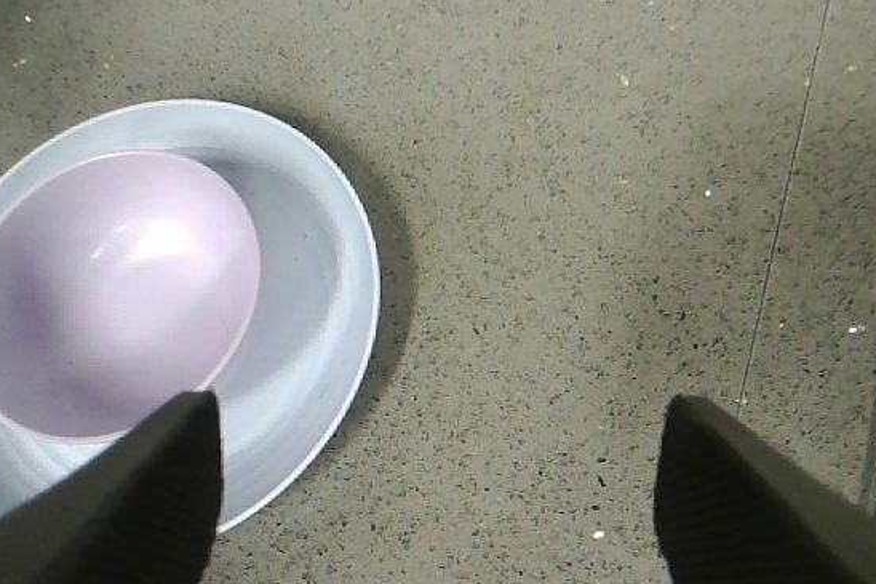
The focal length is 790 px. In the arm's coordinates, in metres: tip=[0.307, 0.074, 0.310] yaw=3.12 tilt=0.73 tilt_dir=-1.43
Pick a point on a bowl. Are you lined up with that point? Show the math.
Bowl: pixel (111, 290)
Spot straight below the gripper: (510, 512)
Gap right in the picture ≈ -0.197 m
Gap up in the picture ≈ 0.104 m
Picture right, in the arm's axes = (cos(yaw), sin(yaw)) = (cos(3.12), sin(3.12)) = (-1.000, 0.022)
Picture up, in the arm's axes = (-sin(yaw), cos(yaw)) = (-0.022, -1.000)
Move = gap right × picture right + gap up × picture up = -0.197 × (-1.000, 0.022) + 0.104 × (-0.022, -1.000) = (0.195, -0.108) m
Target = tip + move = (0.307, 0.074) + (0.195, -0.108) = (0.502, -0.034) m
Distance to move = √(0.195² + (-0.108)²) = 0.223 m
Lined up (within 0.02 m)? 0.223 ≥ 0.02, so no
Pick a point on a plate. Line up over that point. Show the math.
Plate: pixel (288, 386)
Spot straight below the gripper: (510, 512)
Gap right in the picture ≈ -0.102 m
Gap up in the picture ≈ 0.055 m
Picture right, in the arm's axes = (cos(yaw), sin(yaw)) = (cos(3.12), sin(3.12)) = (-1.000, 0.022)
Picture up, in the arm's axes = (-sin(yaw), cos(yaw)) = (-0.022, -1.000)
Move = gap right × picture right + gap up × picture up = -0.102 × (-1.000, 0.022) + 0.055 × (-0.022, -1.000) = (0.101, -0.057) m
Target = tip + move = (0.307, 0.074) + (0.101, -0.057) = (0.408, 0.017) m
Distance to move = √(0.101² + (-0.057)²) = 0.116 m
Lined up to begin with (within 0.02 m)? 0.116 ≥ 0.02, so no
